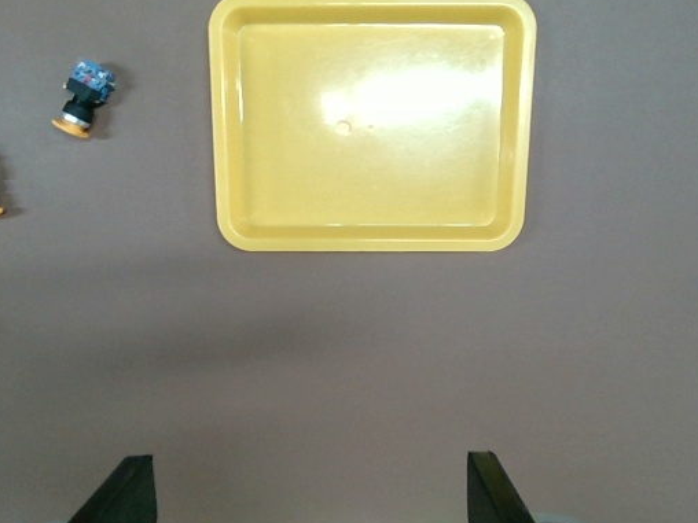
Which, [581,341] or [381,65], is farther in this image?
[581,341]

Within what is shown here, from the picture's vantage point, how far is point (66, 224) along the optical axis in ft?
1.995

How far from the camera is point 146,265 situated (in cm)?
61.6

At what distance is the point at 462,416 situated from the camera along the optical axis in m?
0.648

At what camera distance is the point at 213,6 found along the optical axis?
22.07 inches

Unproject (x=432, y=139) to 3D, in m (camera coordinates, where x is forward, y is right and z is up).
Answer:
(0.586, 0.091, 0.134)

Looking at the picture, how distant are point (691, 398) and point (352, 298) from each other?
43.3cm

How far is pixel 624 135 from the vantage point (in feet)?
1.910

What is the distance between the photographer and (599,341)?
0.628m

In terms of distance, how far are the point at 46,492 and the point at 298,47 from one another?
0.634m

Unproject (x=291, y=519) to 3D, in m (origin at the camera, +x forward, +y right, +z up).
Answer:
(0.677, -0.074, -0.333)

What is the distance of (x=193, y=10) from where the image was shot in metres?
0.561

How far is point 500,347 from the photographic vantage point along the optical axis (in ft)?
2.070

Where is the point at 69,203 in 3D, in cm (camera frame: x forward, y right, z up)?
(60.4, -31.9, 6.6)

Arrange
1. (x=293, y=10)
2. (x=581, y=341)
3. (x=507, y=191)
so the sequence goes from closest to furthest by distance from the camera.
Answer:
(x=293, y=10), (x=507, y=191), (x=581, y=341)

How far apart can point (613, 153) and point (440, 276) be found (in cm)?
23.3

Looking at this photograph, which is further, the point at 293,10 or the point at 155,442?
the point at 155,442

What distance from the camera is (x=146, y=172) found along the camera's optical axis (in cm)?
59.6

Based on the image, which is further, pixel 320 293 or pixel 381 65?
pixel 320 293

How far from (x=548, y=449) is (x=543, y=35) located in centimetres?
48.5

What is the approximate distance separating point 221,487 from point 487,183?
1.630ft

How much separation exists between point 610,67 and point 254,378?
0.531 metres

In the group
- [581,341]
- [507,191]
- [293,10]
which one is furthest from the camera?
[581,341]
